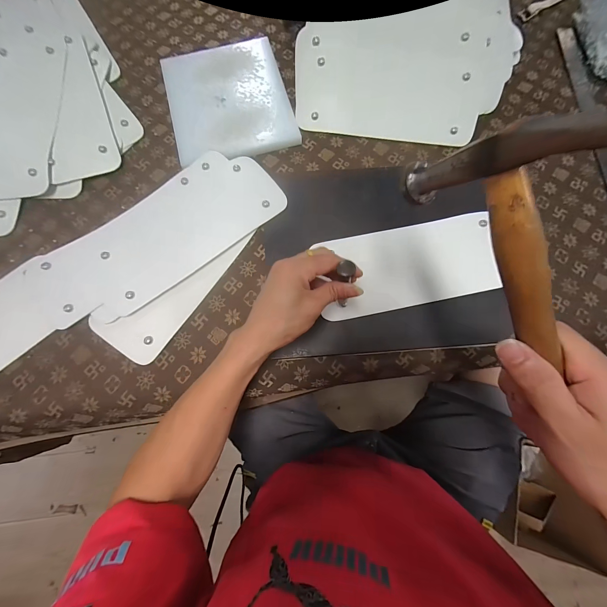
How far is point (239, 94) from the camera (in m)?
0.469
